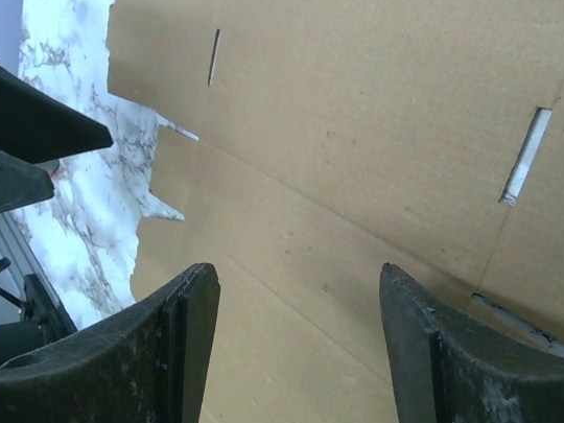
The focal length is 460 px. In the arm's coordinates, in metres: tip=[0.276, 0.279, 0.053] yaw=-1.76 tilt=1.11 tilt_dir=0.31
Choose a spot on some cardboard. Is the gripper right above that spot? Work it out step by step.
Cardboard: pixel (357, 77)
Going straight down, the gripper lands at: (371, 266)
Gap right in the image ≈ -0.003 m
Gap up in the image ≈ 0.074 m
Image right, in the arm's axes = (cos(yaw), sin(yaw)) = (cos(-1.76), sin(-1.76)) = (-0.188, -0.982)
Image up, in the arm's axes = (-sin(yaw), cos(yaw)) = (0.982, -0.188)
Move = gap right × image right + gap up × image up = -0.003 × (-0.188, -0.982) + 0.074 × (0.982, -0.188) = (0.073, -0.011) m
Target = tip + move = (0.276, 0.279) + (0.073, -0.011) = (0.349, 0.268) m
Length of the move = √(0.073² + (-0.011)²) = 0.074 m
Lined up (within 0.02 m)? 0.074 ≥ 0.02, so no
